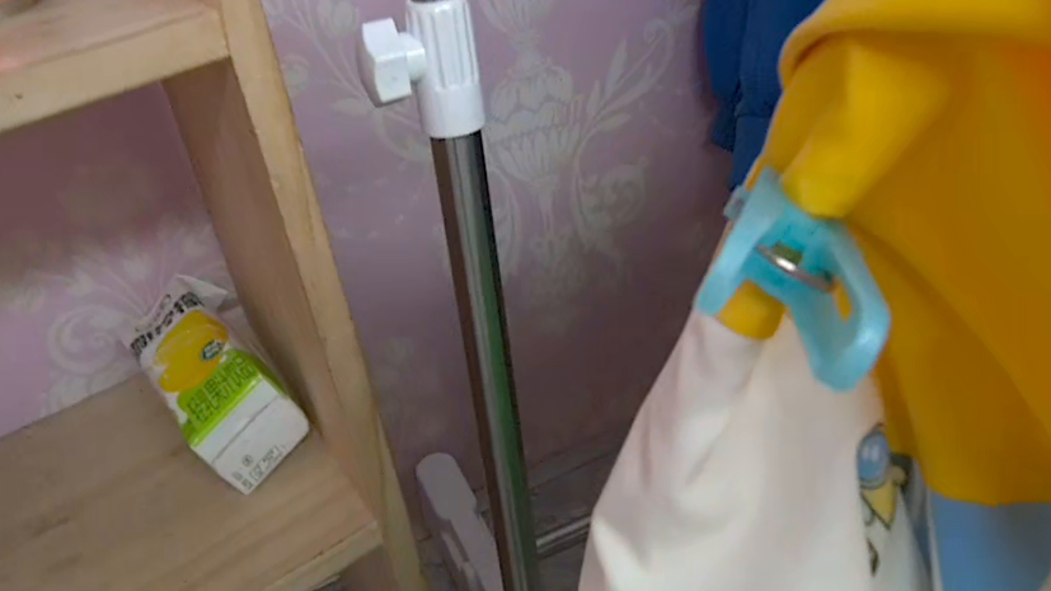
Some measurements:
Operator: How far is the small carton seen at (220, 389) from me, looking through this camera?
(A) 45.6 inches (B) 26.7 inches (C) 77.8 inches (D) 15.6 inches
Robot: D
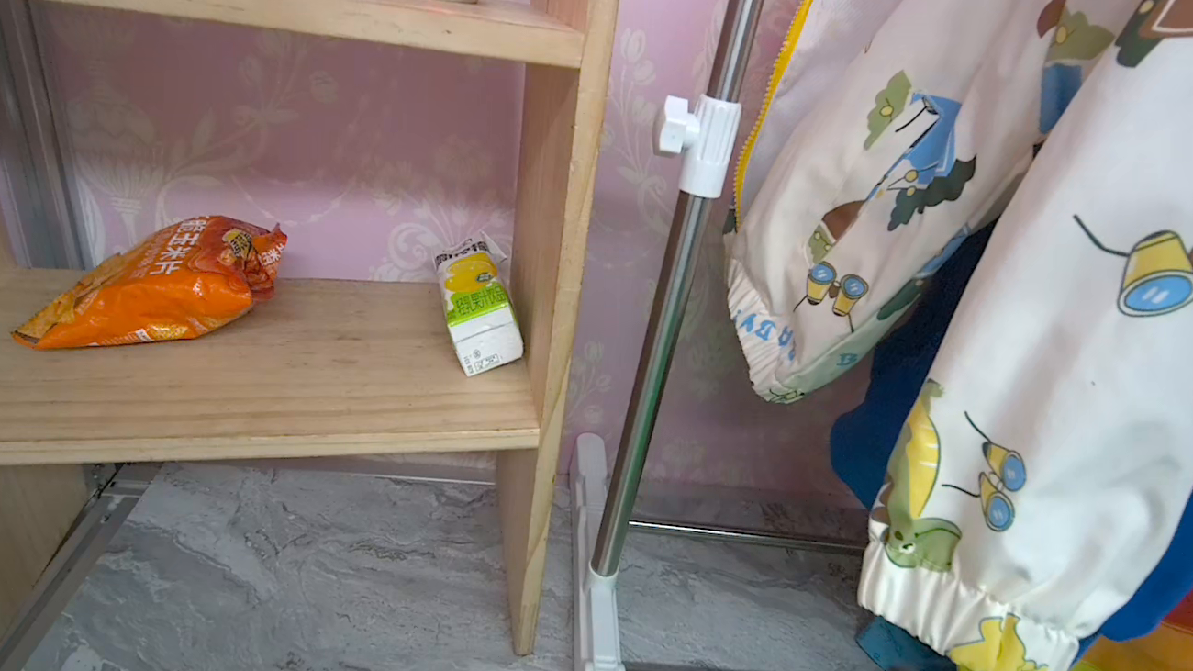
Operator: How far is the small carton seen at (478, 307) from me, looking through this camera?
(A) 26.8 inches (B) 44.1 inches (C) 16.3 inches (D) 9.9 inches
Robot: C
